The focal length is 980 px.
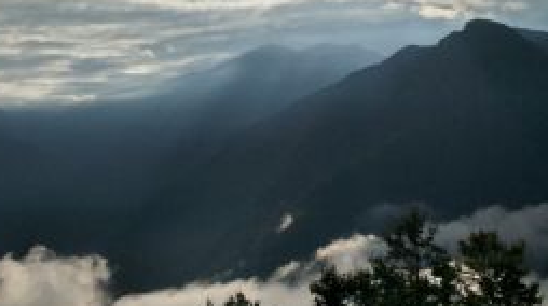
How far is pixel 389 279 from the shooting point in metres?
60.5

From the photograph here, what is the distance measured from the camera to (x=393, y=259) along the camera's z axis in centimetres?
6231

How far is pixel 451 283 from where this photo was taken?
198 ft

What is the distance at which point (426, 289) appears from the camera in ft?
194

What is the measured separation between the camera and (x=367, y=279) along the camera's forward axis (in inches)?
2623

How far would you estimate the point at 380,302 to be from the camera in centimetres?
5835

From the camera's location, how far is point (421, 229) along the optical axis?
6110 centimetres
